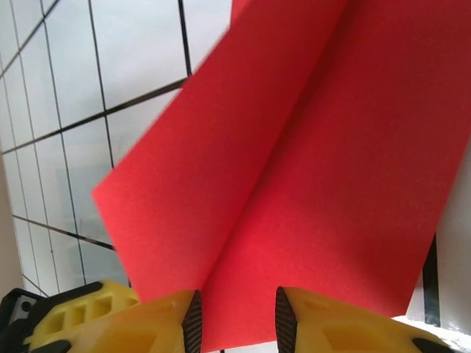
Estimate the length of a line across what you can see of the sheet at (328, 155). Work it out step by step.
True size ≈ 8.1 cm
Endpoints: (174, 98), (446, 200)
Apparent size = sqrt((446 - 174)^2 + (200 - 98)^2) = 290 px
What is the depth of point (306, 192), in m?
0.11
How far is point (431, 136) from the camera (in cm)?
8.7
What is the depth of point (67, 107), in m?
0.28
